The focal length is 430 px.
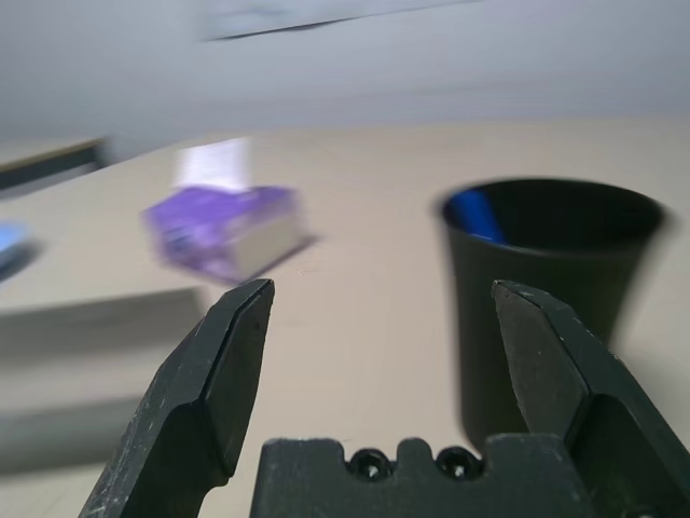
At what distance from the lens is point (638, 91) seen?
1.22 m

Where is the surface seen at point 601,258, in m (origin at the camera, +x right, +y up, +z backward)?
(0.079, 0.000, -0.128)

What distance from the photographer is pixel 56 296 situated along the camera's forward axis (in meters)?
0.39

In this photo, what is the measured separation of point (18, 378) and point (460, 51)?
1.39 metres

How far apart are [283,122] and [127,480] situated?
1656 millimetres

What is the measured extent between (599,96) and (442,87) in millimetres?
461

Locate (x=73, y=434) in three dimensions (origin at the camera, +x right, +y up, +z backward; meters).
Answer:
(-0.131, -0.087, -0.209)

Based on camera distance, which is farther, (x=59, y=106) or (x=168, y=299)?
(x=59, y=106)

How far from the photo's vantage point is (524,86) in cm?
129.5

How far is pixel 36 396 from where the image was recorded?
0.26 meters

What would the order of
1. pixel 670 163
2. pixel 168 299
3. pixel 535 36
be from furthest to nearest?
pixel 535 36 > pixel 670 163 > pixel 168 299

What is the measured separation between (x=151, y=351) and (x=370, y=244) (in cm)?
22.8

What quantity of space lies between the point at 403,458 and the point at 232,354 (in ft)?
0.15

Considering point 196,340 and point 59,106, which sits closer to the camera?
point 196,340

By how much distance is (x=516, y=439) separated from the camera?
63 millimetres

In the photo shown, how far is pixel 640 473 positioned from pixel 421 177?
0.59 meters

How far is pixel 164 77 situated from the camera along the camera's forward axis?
1696 mm

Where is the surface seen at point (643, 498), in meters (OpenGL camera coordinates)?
(0.049, -0.038, -0.068)

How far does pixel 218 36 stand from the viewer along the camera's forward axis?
5.093 feet

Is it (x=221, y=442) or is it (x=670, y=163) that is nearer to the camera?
(x=221, y=442)

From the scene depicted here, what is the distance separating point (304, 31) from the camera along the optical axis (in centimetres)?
144.5

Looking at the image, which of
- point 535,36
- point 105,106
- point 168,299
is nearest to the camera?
point 168,299

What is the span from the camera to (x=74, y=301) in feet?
1.25
